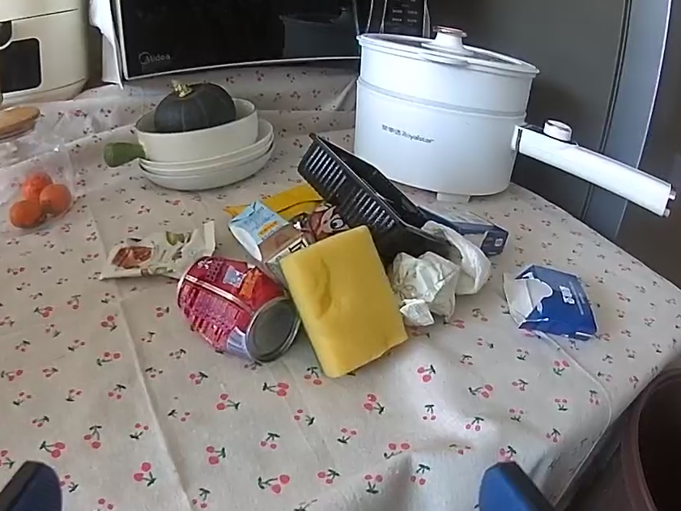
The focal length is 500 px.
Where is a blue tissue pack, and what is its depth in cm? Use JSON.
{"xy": [562, 312], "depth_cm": 35.1}
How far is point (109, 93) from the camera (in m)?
0.63
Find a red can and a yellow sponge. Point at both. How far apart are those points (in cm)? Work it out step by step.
Red can: at (229, 301), depth ≈ 34.9 cm
Yellow sponge: at (341, 294), depth ≈ 32.2 cm
Offset across the image ≈ 7.5 cm
Depth offset = 34.9 − 32.2 = 2.7 cm
Total distance = √(offset across the image² + depth offset²) = √(7.5² + 2.7²) = 8.0 cm
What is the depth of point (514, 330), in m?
0.36
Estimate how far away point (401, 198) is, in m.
0.44
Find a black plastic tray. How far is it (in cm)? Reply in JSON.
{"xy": [368, 202], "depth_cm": 34.3}
